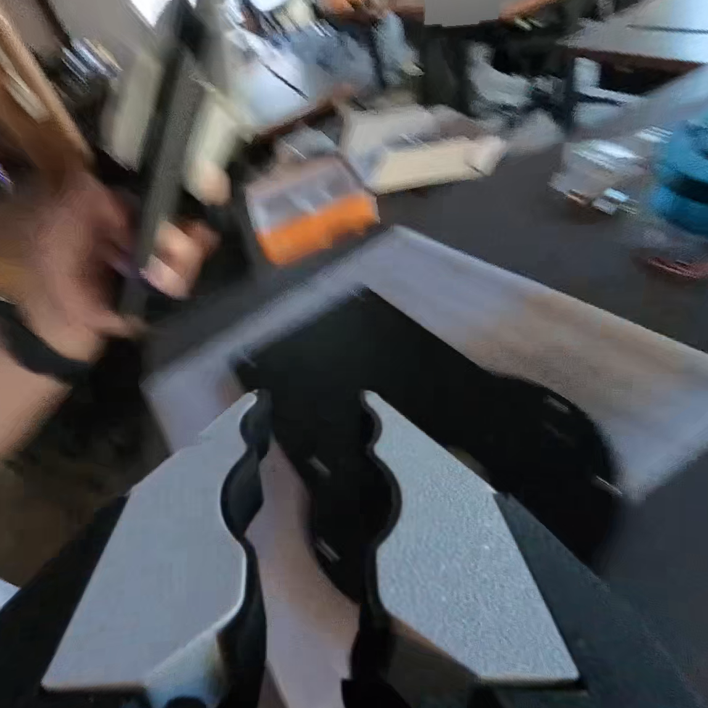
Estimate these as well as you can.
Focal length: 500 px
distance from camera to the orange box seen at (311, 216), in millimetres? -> It's 1299 millimetres away.
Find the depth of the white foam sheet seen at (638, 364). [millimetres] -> I'd estimate 294 millimetres.
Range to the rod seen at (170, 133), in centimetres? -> 26.5 centimetres.
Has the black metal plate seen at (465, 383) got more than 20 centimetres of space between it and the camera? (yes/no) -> yes
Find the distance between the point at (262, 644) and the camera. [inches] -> Depth: 8.7 inches.
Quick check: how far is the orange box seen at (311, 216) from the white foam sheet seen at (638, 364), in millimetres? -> ~1093 millimetres
